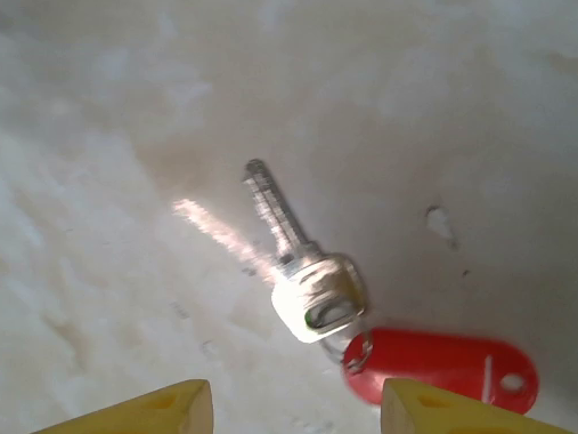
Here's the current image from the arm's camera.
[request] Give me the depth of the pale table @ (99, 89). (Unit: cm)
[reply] 14.5 centimeters or so.
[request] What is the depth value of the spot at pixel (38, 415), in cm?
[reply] About 17.8 centimeters from the camera.
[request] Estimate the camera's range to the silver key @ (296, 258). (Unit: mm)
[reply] The depth is 128 millimeters.
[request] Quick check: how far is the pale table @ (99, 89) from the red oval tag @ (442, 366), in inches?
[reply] It comes to 5.2 inches.
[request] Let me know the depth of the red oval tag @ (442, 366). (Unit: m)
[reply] About 0.113 meters.
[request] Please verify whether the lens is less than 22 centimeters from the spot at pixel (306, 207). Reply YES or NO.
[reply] YES
